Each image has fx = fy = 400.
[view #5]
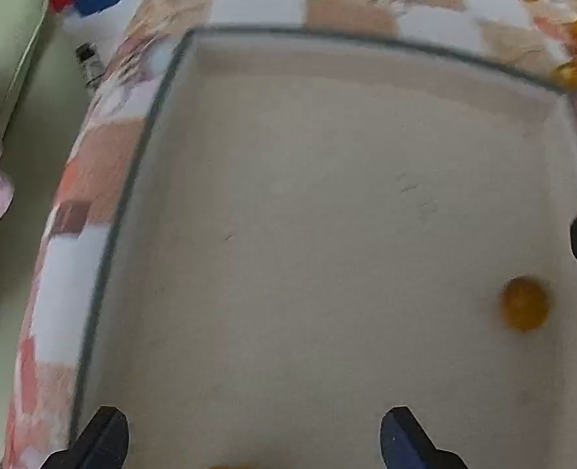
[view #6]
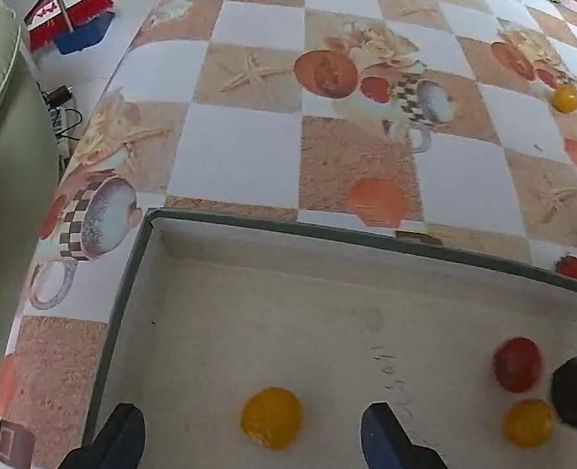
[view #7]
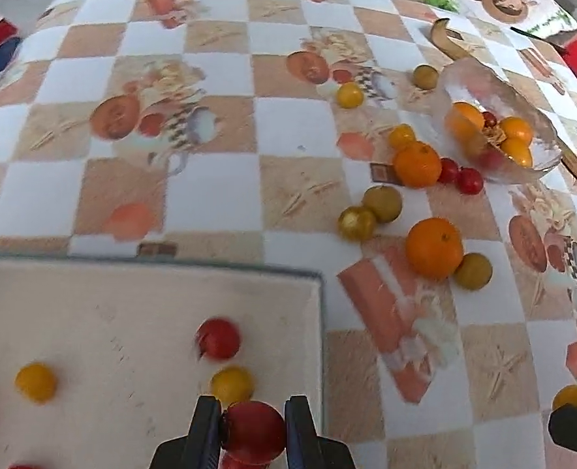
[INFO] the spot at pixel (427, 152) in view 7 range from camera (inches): 11.0
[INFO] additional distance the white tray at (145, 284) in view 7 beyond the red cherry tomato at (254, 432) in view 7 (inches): 4.4
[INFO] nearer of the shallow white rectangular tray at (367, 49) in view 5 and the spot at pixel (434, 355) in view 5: spot at pixel (434, 355) in view 5
